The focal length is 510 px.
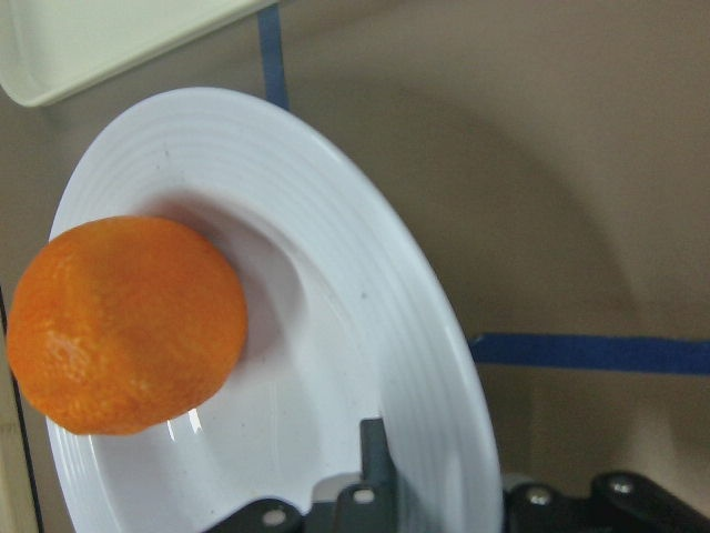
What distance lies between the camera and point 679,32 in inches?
4.78

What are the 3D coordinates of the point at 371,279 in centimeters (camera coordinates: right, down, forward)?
(0.2, 0.4, 11.8)

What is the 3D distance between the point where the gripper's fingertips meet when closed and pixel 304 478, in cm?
3.9

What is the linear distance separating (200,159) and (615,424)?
138 millimetres

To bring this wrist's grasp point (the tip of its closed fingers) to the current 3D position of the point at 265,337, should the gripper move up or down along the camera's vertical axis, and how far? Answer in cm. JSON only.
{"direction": "up", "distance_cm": 3.4}

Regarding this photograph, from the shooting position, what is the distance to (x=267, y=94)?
7.36 inches

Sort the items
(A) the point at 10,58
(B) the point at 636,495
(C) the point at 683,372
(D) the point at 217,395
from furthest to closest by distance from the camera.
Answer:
(A) the point at 10,58 → (D) the point at 217,395 → (C) the point at 683,372 → (B) the point at 636,495

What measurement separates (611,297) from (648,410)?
31 millimetres

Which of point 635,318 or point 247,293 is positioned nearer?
point 635,318

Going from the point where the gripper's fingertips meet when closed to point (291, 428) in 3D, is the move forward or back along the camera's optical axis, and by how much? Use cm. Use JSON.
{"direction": "forward", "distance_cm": 2.0}

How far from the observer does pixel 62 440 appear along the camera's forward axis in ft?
0.72

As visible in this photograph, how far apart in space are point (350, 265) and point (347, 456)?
7.4 cm

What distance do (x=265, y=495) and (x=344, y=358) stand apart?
0.07 metres

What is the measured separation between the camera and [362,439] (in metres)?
0.13

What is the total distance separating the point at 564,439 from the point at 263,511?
0.09 metres

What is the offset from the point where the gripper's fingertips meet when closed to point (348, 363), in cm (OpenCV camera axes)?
(-1.5, -2.9, -0.1)

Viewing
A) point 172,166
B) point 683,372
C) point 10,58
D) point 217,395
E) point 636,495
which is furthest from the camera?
point 10,58

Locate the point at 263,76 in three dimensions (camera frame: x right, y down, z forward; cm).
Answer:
(-3.6, -6.8, 18.6)

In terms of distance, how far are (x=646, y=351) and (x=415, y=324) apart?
67 mm

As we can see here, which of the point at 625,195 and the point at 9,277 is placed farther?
the point at 9,277

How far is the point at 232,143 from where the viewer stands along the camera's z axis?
13.9cm

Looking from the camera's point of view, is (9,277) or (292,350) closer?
(292,350)

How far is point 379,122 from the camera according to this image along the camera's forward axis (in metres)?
0.17

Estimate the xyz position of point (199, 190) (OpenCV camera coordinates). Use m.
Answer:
(-0.048, -0.022, 0.153)

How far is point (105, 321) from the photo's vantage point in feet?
0.43

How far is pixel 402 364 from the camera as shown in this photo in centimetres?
11.6

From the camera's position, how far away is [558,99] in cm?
13.7
